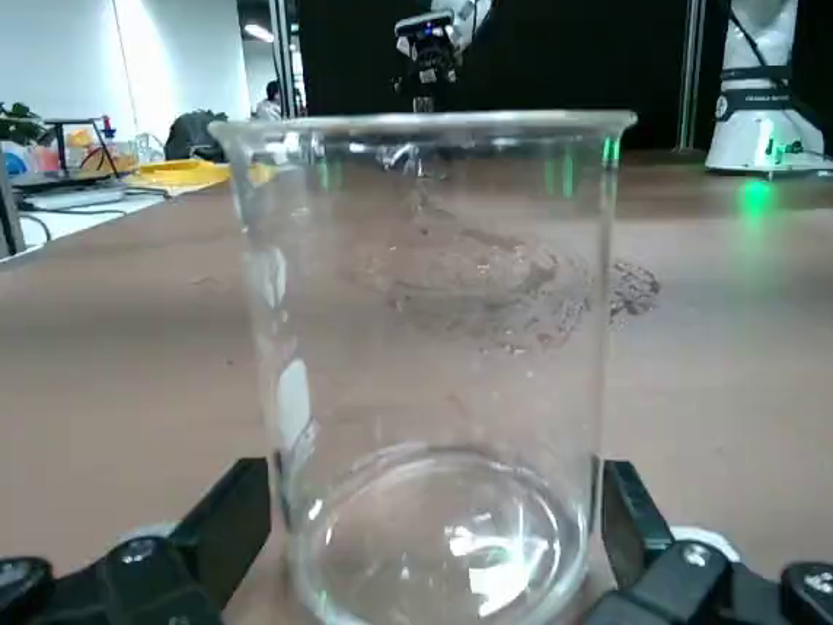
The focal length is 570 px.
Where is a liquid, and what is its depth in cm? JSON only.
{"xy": [441, 536], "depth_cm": 14.7}
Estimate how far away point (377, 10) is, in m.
1.521
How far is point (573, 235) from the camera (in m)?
0.171
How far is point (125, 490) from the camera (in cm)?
19.1
